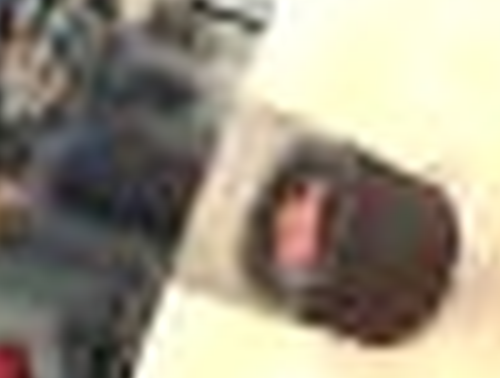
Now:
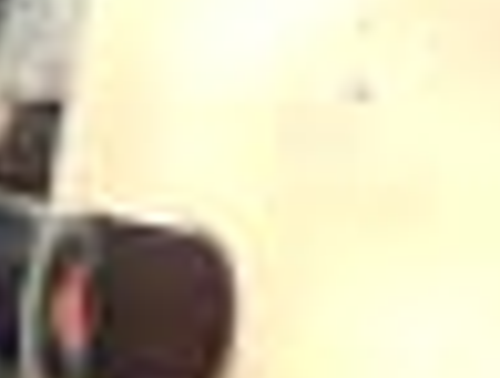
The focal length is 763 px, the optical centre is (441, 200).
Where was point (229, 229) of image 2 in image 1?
[457, 185]
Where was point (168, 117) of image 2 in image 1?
[401, 61]
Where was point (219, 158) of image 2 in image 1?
[452, 113]
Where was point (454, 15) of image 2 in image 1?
out of view
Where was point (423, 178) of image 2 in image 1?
out of view
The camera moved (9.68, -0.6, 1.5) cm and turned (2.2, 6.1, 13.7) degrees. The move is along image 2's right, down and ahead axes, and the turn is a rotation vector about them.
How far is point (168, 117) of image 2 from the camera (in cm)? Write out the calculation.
Same point in image 1: (401, 61)
Lens distortion: too large to triangulate
Depth by eye ≈ 57.8 cm
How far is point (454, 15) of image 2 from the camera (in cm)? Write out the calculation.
Same point in image 1: out of view, so can't triangulate
Depth by eye ≈ 38.1 cm
